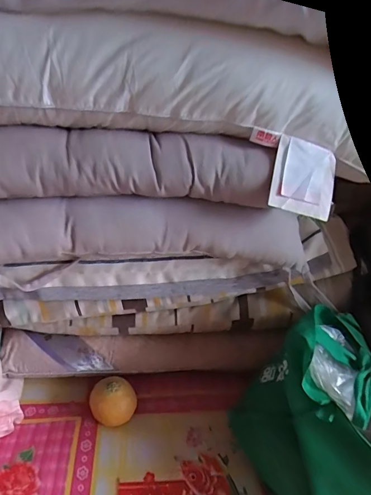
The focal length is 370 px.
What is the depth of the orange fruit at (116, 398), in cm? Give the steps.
Edges: (113, 376), (113, 427)
Real size ≈ 7.5 cm
Apparent size = 427 − 376 = 51 px
Depth = focal length × real size ÷ apparent size = 370 × 7.5 ÷ 51 = 54.4 cm
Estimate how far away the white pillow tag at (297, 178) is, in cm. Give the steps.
Edges: (311, 142), (297, 214)
Real size ≈ 8.4 cm
Apparent size = √((311 − 297)² + (214 − 142)²) = 73 px
Depth = focal length × real size ÷ apparent size = 370 × 8.4 ÷ 73 = 42.6 cm
